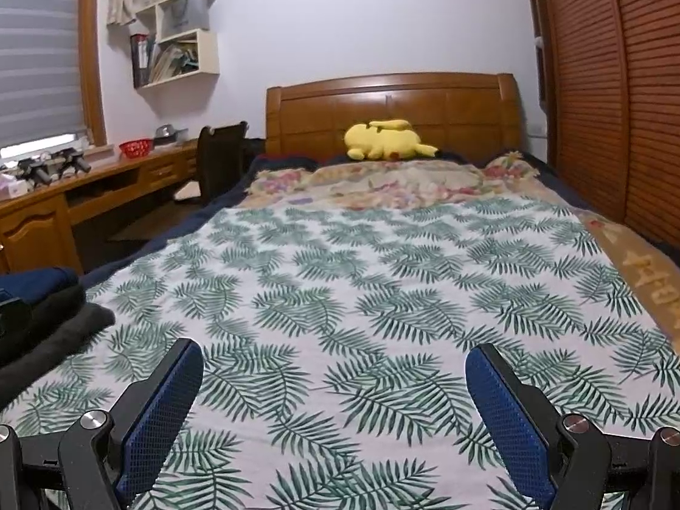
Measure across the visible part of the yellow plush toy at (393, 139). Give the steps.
Physical size ≈ 39.6 cm
Opposite edges: (343, 142), (421, 138)
Apparent size = √((421 − 343)² + (142 − 138)²) = 78 px
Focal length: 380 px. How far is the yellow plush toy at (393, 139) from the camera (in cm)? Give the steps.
Depth = focal length × physical size / apparent size = 380 × 39.6 / 78 = 192.9 cm
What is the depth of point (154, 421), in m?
0.081
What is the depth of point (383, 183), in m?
1.636
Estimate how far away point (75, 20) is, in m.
1.518
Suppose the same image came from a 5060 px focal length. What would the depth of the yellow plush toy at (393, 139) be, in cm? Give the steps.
Depth = focal length × physical size / apparent size = 5060 × 39.6 / 78 = 2568.9 cm
